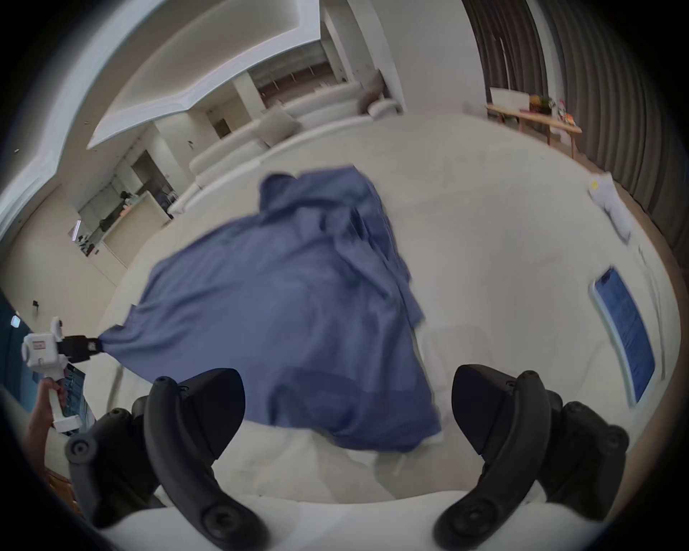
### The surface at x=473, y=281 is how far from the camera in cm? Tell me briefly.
Roughly 14.4 centimetres.

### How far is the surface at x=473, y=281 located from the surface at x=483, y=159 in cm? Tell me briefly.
Around 25.8 centimetres.

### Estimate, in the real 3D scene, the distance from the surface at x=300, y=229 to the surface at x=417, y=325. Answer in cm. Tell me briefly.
Approximately 18.2 centimetres.

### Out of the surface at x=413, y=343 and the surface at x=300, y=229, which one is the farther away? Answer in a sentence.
That would be the surface at x=300, y=229.

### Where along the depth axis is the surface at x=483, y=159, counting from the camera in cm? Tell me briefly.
25.1 centimetres.

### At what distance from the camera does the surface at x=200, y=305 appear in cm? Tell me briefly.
Maybe 23.6 centimetres.

